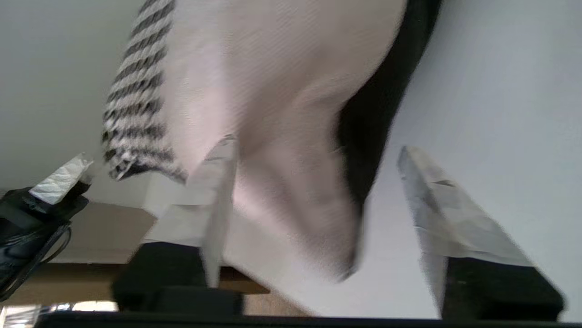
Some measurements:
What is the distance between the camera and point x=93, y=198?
Point x=93, y=198 sits about 0.483 m away.
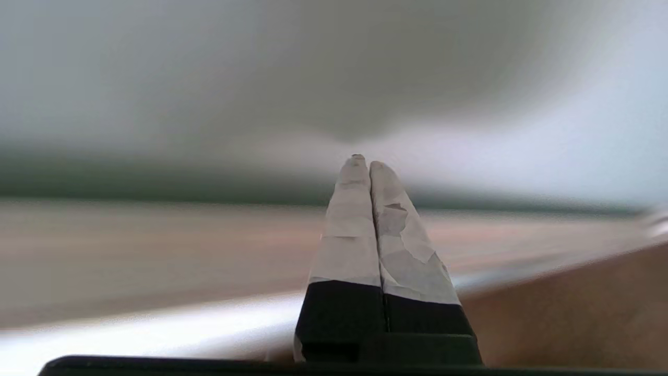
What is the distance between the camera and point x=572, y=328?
Point x=572, y=328 sits about 0.690 m away.
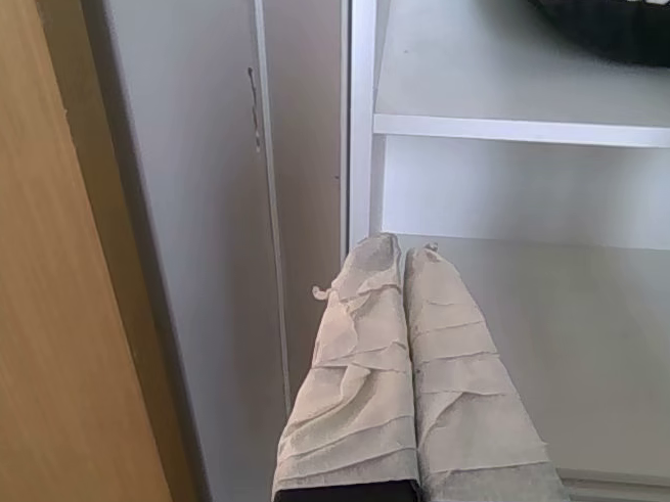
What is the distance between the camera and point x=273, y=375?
Point x=273, y=375 sits about 0.575 m away.
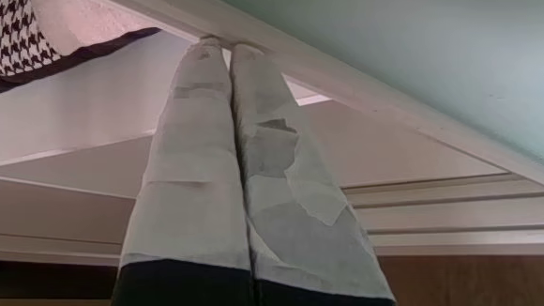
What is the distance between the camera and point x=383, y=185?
Point x=383, y=185 sits about 0.945 m away.
